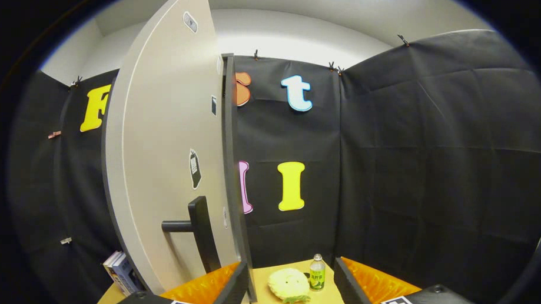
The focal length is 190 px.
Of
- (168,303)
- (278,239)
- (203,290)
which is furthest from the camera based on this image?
(278,239)

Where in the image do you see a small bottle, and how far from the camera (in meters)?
(317, 273), 0.577 meters

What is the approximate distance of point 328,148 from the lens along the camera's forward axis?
105.9cm

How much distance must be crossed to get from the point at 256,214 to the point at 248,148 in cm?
39.6

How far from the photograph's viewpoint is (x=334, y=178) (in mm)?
1050

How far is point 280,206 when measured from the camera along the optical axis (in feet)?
3.19

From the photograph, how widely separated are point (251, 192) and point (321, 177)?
39.6 cm

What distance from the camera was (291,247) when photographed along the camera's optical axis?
3.143 feet

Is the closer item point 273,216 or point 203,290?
point 203,290

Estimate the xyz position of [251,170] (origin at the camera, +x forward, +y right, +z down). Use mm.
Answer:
(969, -96, 107)

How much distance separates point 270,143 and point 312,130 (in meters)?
0.25

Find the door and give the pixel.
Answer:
[166,156]

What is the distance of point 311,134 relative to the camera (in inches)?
41.07

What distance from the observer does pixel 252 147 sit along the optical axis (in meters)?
0.98

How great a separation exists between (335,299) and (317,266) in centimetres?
18.8

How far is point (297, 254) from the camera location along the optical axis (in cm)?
96.0

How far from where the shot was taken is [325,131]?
1064 mm

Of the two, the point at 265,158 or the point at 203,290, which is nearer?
the point at 203,290

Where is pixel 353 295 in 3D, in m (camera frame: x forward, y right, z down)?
(0.075, 0.048, 0.096)

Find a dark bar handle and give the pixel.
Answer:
[196,229]
